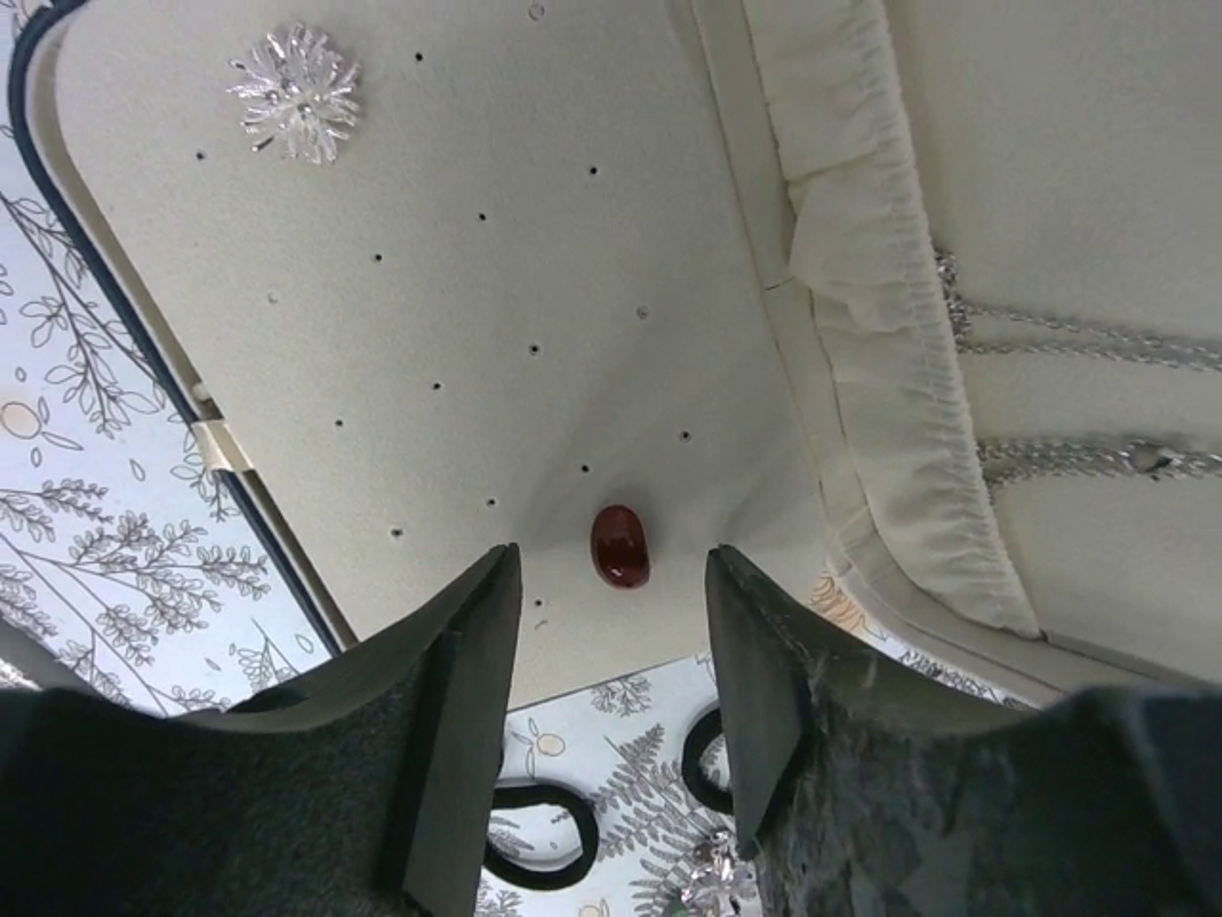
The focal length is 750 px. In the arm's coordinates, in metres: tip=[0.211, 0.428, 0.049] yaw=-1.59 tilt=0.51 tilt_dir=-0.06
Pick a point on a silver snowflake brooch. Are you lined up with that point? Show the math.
Silver snowflake brooch: at (298, 85)
Spot straight below the gripper: (614, 556)
Offset right in the image ≈ -0.049 m
Offset up in the image ≈ 0.086 m
Image right, in the arm's axes = (cos(yaw), sin(yaw)) = (cos(-1.59), sin(-1.59)) = (-0.019, -1.000)
Image up, in the arm's axes = (-sin(yaw), cos(yaw)) = (1.000, -0.019)
Move = offset right * image right + offset up * image up = -0.049 * (-0.019, -1.000) + 0.086 * (1.000, -0.019) = (0.087, 0.047) m
Goal = tip + move = (0.211, 0.428) + (0.087, 0.047) = (0.298, 0.475) m
Length of the move = sqrt(0.087^2 + 0.047^2) = 0.099 m
Lined up (within 0.02 m)? 0.099 >= 0.02, so no
